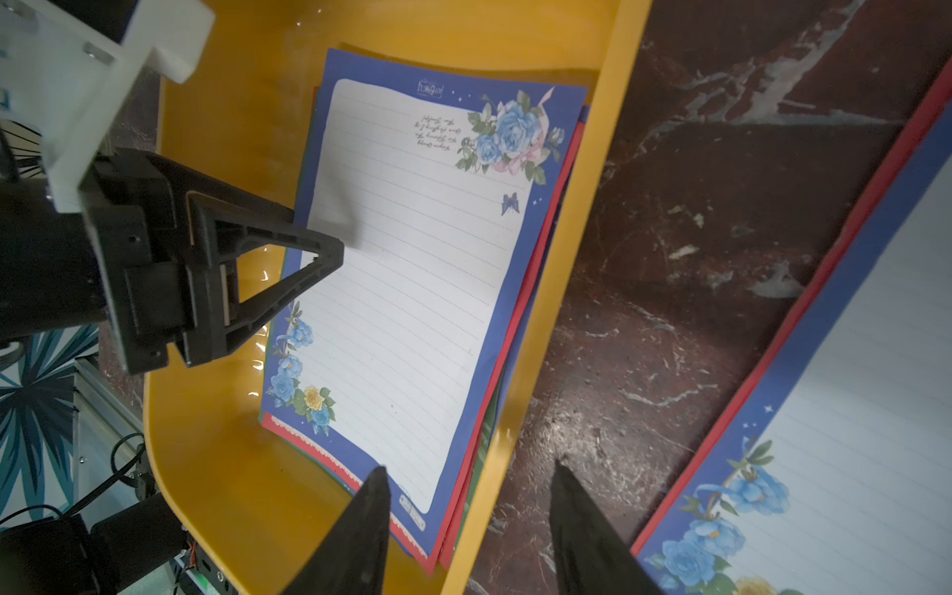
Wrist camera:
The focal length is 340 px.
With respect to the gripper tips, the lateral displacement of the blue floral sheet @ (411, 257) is three centimetres to the left.
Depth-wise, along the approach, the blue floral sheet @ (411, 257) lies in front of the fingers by twelve centimetres.
